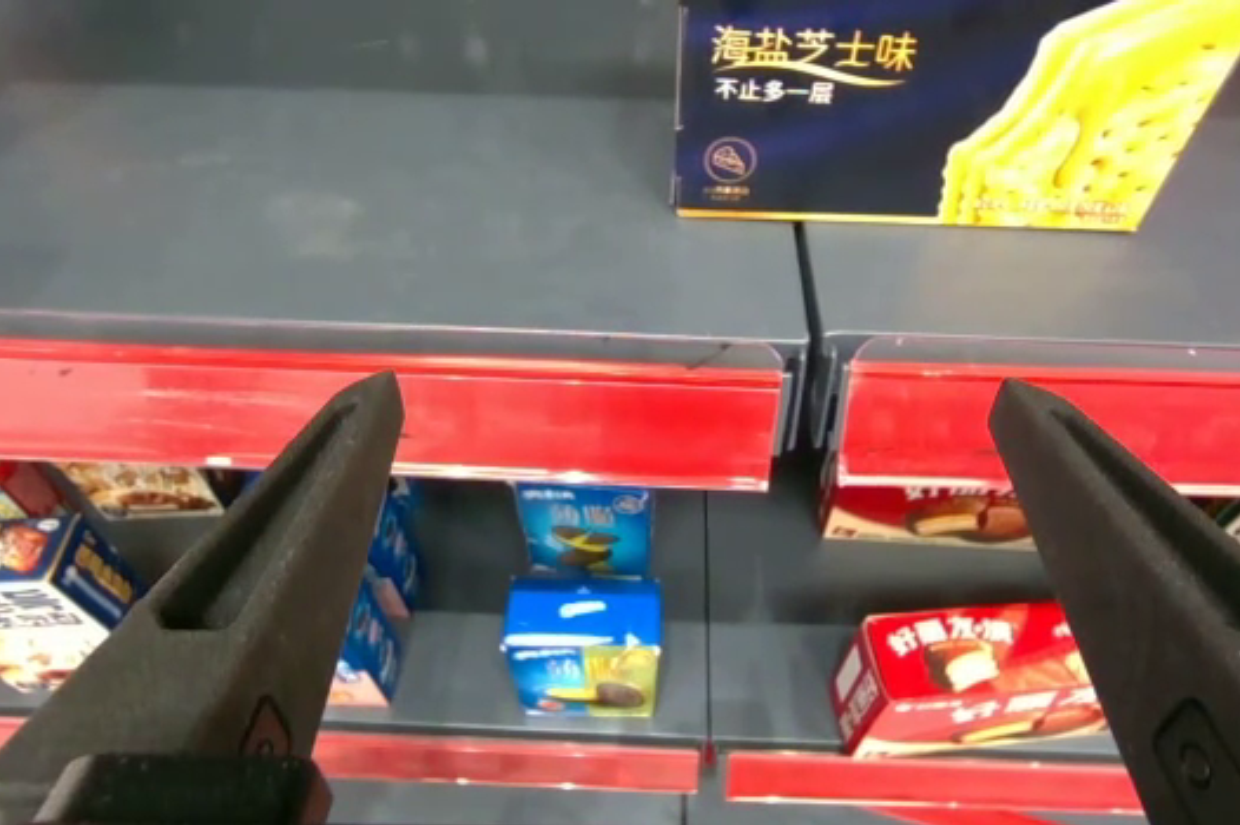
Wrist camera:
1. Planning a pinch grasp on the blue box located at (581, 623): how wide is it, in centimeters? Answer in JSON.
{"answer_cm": 10}
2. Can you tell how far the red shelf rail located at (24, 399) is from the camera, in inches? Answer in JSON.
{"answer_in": 9}
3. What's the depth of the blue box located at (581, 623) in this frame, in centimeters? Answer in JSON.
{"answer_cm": 47}
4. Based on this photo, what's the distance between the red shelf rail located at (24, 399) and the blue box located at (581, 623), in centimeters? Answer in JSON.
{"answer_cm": 31}
